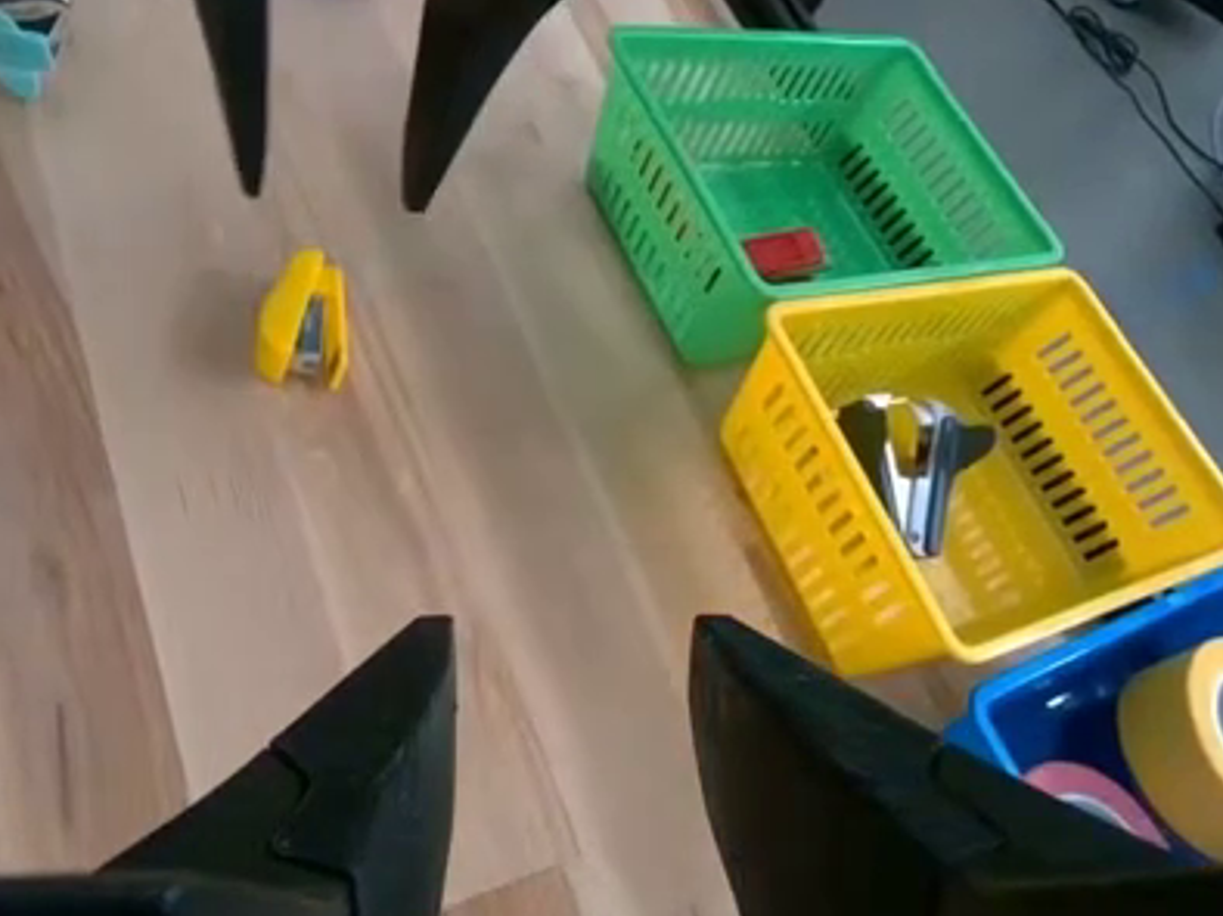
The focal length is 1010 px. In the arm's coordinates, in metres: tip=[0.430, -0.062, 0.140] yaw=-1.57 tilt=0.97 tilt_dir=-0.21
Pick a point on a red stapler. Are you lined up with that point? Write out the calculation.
Red stapler: pixel (777, 249)
Where the gripper would land if lowered vertically: (349, 899)
Offset right in the picture ≈ 0.130 m
Offset up in the picture ≈ 0.222 m
Picture right, in the arm's axes = (cos(yaw), sin(yaw)) = (cos(-1.57), sin(-1.57)) = (0.001, -1.000)
Picture up, in the arm's axes = (-sin(yaw), cos(yaw)) = (1.000, 0.001)
Move = offset right · picture right + offset up · picture up = 0.130 · (0.001, -1.000) + 0.222 · (1.000, 0.001) = (0.222, -0.130) m
Goal = tip + move = (0.430, -0.062) + (0.222, -0.130) = (0.652, -0.192) m
Length of the move = √(0.222² + (-0.130)²) = 0.257 m
Lined up (within 0.02 m)? 0.257 ≥ 0.02, so no
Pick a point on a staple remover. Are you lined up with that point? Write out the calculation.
Staple remover: pixel (907, 467)
Where the gripper would land if lowered vertically: (349, 899)
Offset right in the picture ≈ 0.171 m
Offset up in the picture ≈ 0.142 m
Picture right, in the arm's axes = (cos(yaw), sin(yaw)) = (cos(-1.57), sin(-1.57)) = (0.001, -1.000)
Picture up, in the arm's axes = (-sin(yaw), cos(yaw)) = (1.000, 0.001)
Move = offset right · picture right + offset up · picture up = 0.171 · (0.001, -1.000) + 0.142 · (1.000, 0.001) = (0.142, -0.171) m
Goal = tip + move = (0.430, -0.062) + (0.142, -0.171) = (0.572, -0.233) m
Length of the move = √(0.142² + (-0.171)²) = 0.222 m
Lined up (within 0.02 m)? 0.222 ≥ 0.02, so no
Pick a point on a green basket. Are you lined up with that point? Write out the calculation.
Green basket: pixel (892, 94)
Where the gripper would land if lowered vertically: (349, 899)
Offset right in the picture ≈ 0.186 m
Offset up in the picture ≈ 0.309 m
Picture right, in the arm's axes = (cos(yaw), sin(yaw)) = (cos(-1.57), sin(-1.57)) = (0.001, -1.000)
Picture up, in the arm's axes = (-sin(yaw), cos(yaw)) = (1.000, 0.001)
Move = offset right · picture right + offset up · picture up = 0.186 · (0.001, -1.000) + 0.309 · (1.000, 0.001) = (0.309, -0.186) m
Goal = tip + move = (0.430, -0.062) + (0.309, -0.186) = (0.739, -0.248) m
Length of the move = √(0.309² + (-0.186)²) = 0.361 m
Lined up (within 0.02 m)? 0.361 ≥ 0.02, so no
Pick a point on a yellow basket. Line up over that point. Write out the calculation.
Yellow basket: pixel (1094, 358)
Where the gripper would land if lowered vertically: (349, 899)
Offset right in the picture ≈ 0.241 m
Offset up in the picture ≈ 0.186 m
Picture right, in the arm's axes = (cos(yaw), sin(yaw)) = (cos(-1.57), sin(-1.57)) = (0.001, -1.000)
Picture up, in the arm's axes = (-sin(yaw), cos(yaw)) = (1.000, 0.001)
Move = offset right · picture right + offset up · picture up = 0.241 · (0.001, -1.000) + 0.186 · (1.000, 0.001) = (0.186, -0.241) m
Goal = tip + move = (0.430, -0.062) + (0.186, -0.241) = (0.616, -0.303) m
Length of the move = √(0.186² + (-0.241)²) = 0.304 m
Lined up to begin with (within 0.02 m)? 0.304 ≥ 0.02, so no
